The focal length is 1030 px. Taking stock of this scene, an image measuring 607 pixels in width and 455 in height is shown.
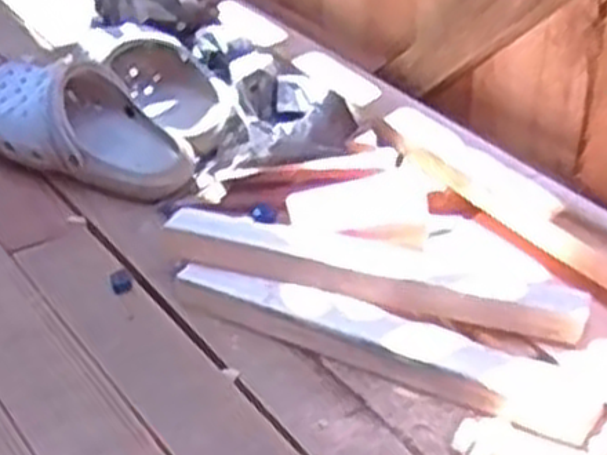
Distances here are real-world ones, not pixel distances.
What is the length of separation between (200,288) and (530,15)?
0.385 metres

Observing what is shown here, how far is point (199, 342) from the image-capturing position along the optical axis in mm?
885

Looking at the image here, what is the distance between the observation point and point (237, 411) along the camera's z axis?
0.814m

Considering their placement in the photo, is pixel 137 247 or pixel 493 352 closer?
pixel 493 352

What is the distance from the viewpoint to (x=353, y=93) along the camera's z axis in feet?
3.697

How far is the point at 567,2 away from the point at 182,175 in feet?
1.303

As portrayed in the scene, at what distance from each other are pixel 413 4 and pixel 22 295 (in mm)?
533

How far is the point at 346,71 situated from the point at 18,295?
0.439m

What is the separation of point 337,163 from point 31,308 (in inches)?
12.94

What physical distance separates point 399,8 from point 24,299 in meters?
0.538

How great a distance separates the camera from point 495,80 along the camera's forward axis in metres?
1.082

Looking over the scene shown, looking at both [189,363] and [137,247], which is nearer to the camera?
[189,363]

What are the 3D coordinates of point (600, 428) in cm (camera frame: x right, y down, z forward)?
(22.3, 15.2, 79.3)

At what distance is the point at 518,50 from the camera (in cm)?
105.0

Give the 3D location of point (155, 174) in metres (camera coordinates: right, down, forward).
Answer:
(-0.152, -0.054, 1.062)

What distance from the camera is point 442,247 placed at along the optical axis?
988 mm

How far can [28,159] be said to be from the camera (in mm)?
1097

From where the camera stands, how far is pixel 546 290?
36.03 inches

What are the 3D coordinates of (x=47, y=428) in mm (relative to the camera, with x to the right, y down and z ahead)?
(-204, 160, 801)

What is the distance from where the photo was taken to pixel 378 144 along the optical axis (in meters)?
1.066
